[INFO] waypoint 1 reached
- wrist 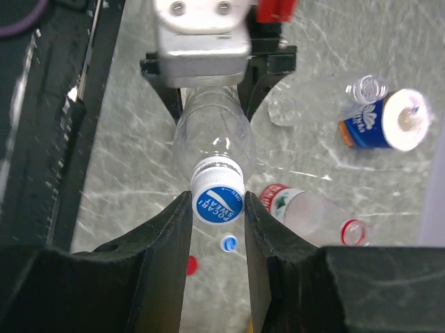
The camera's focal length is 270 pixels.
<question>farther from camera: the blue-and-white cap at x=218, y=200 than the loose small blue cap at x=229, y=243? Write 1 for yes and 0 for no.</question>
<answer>0</answer>
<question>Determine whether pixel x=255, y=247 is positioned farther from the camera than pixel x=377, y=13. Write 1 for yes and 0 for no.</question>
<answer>0</answer>
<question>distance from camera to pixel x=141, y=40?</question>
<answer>403 mm.</answer>
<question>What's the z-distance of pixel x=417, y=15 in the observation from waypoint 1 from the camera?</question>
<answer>580 mm.</answer>
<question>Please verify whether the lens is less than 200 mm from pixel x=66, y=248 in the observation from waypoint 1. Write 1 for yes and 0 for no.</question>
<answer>0</answer>
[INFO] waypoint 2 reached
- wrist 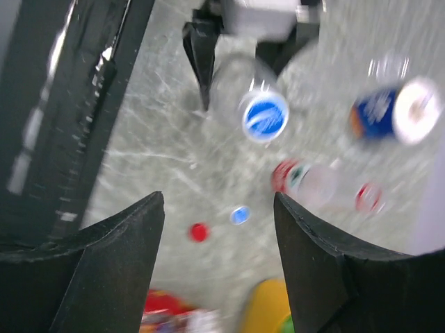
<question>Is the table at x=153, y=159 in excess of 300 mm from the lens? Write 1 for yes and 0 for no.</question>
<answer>1</answer>
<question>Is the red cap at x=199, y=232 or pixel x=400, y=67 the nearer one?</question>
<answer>The red cap at x=199, y=232.</answer>
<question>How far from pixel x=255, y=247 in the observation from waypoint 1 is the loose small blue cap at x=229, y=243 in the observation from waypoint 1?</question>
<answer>408 mm.</answer>
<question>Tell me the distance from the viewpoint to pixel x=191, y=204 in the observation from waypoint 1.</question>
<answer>134 mm.</answer>
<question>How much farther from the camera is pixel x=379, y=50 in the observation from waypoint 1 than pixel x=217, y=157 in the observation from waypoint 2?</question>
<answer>85 mm.</answer>
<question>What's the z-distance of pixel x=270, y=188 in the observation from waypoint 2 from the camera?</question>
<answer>510 mm.</answer>
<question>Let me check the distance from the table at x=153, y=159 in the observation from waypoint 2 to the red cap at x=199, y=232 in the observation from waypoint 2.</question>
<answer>143 mm.</answer>
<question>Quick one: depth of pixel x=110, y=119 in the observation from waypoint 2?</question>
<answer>412 mm.</answer>
